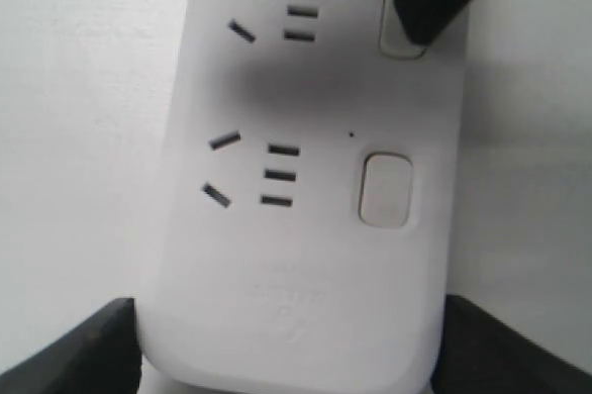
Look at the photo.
How much should the claw move across and up or down to aim at the power strip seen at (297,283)? [millimeters]
1 right, 22 up

